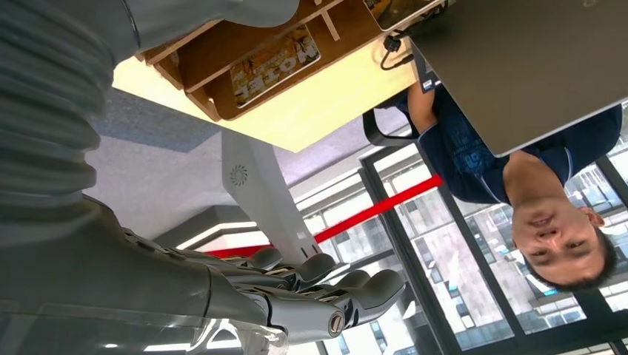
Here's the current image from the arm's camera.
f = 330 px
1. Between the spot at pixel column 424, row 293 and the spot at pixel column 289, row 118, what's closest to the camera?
The spot at pixel column 289, row 118.
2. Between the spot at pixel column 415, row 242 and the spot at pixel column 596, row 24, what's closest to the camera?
The spot at pixel column 596, row 24.
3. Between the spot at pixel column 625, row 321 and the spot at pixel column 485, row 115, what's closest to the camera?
The spot at pixel column 485, row 115.
